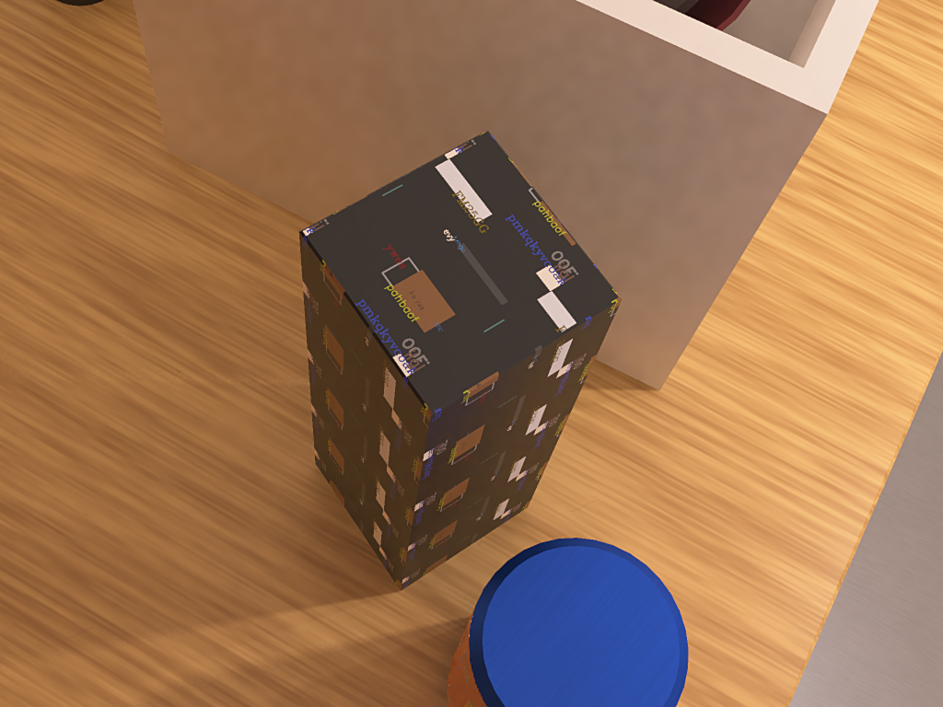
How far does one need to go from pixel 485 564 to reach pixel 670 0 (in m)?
0.275

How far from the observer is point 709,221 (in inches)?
17.58

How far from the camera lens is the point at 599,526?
545 millimetres

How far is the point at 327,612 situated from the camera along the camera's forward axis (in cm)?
52.0

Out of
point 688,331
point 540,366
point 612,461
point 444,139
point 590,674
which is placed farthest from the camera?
point 612,461

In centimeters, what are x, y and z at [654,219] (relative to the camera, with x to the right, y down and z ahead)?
(6.7, -4.9, 46.1)

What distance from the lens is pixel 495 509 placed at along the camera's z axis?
50.4 cm

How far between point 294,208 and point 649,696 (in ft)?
0.960

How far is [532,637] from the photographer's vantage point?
0.413 m

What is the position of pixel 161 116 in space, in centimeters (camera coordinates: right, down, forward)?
(-14.2, -10.9, 57.3)

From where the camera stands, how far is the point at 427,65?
44.6cm

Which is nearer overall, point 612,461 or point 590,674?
point 590,674

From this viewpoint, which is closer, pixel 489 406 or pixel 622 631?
pixel 489 406

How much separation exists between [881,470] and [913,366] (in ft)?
0.187

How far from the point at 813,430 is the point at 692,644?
11.7 cm

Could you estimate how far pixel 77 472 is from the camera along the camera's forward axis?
1.752 feet

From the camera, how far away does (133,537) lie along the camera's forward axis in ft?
1.722
